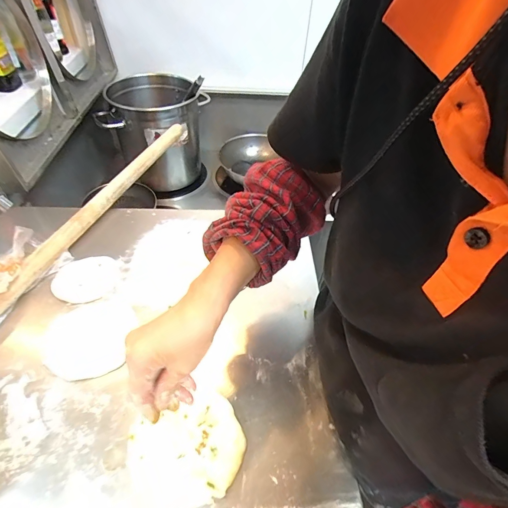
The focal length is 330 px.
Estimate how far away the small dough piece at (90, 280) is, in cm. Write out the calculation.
Opposite edges: (50, 289), (121, 272)
Actual span ≈ 11.9 cm
Apparent span = √((121 − 50)² + (289 − 272)²) = 73 px
Depth = focal length × actual span ÷ apparent span = 330 × 11.9 ÷ 73 = 53.8 cm
